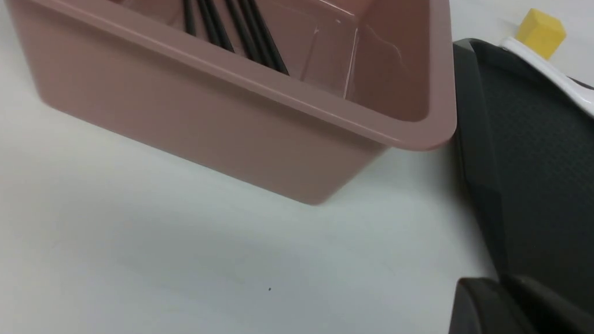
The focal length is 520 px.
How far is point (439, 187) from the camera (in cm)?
35.1
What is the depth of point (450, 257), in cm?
30.9
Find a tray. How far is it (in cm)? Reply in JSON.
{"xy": [557, 191], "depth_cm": 38.1}
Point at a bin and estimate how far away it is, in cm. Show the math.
Pixel: (180, 110)
Endpoints: (36, 87), (453, 87)
Apparent size = 453 − 36 = 417 px
Physical size ≈ 20.1 cm
Depth = focal length × physical size / apparent size = 520 × 20.1 / 417 = 25.1 cm
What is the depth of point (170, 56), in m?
0.20
